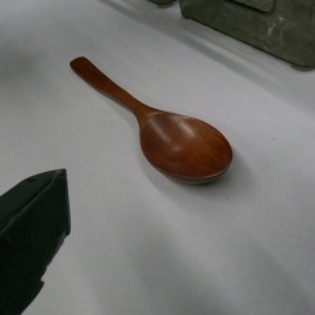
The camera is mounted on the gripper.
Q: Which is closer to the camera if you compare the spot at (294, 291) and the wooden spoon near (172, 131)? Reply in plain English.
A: the spot at (294, 291)
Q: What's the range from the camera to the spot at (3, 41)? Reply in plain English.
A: About 32.7 cm from the camera.
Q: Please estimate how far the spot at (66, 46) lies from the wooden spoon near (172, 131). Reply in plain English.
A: Around 18.9 cm.
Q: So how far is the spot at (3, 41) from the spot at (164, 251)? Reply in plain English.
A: I'd say 31.2 cm.
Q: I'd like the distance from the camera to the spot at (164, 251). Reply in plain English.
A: I'd estimate 13.6 cm.
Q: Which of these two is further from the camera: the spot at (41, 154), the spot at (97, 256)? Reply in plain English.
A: Probably the spot at (41, 154).
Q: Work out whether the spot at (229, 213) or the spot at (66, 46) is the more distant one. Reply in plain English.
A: That would be the spot at (66, 46).
